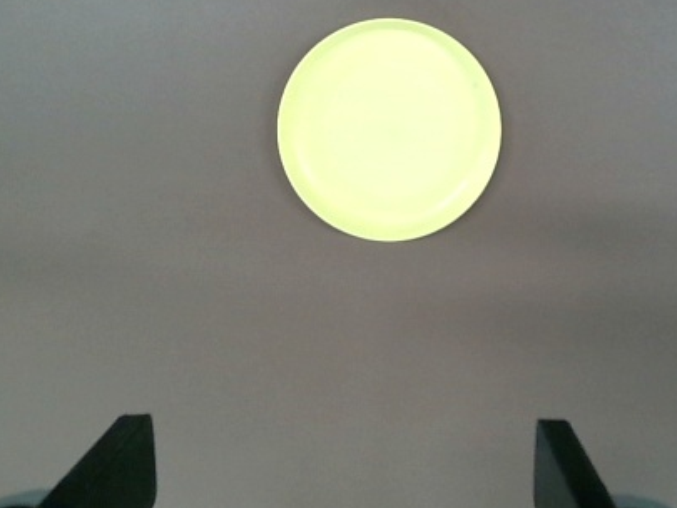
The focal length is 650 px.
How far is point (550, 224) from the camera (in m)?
0.572
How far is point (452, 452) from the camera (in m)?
0.618
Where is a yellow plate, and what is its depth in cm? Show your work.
Pixel: (388, 127)
Edges: (278, 129), (500, 129)
Span in pixels = 500 - 278 = 222 px
Physical span ≈ 18.6 cm
Depth = focal length · physical span / span in pixels = 650 · 18.6 / 222 = 54.5 cm
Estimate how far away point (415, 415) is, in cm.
60.9
